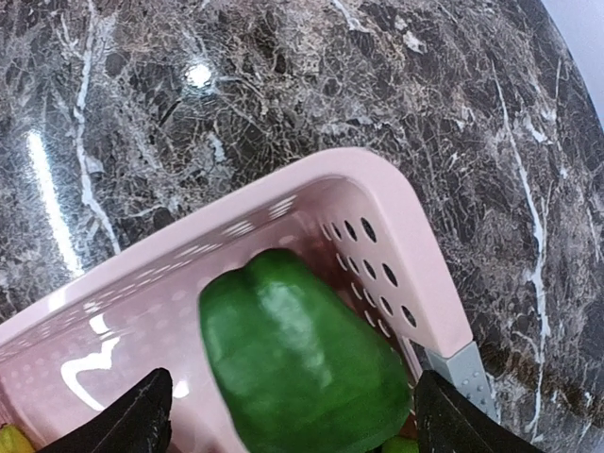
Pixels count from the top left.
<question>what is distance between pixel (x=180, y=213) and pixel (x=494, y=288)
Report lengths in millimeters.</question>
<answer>Pixel (x=180, y=213) and pixel (x=494, y=288) sit about 184 millimeters from each other.</answer>
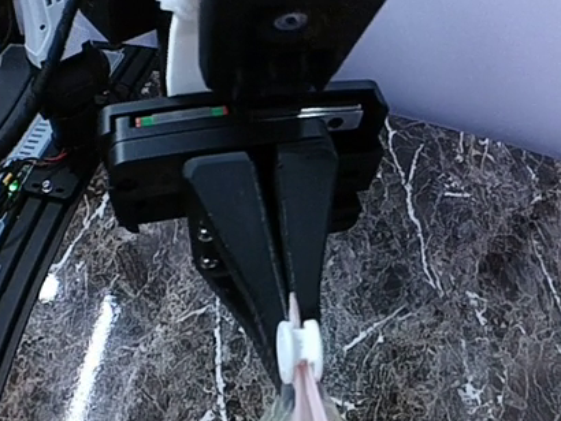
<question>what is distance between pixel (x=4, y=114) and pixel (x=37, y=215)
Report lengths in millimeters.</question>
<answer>Pixel (x=4, y=114) and pixel (x=37, y=215) sit about 201 millimeters from each other.</answer>
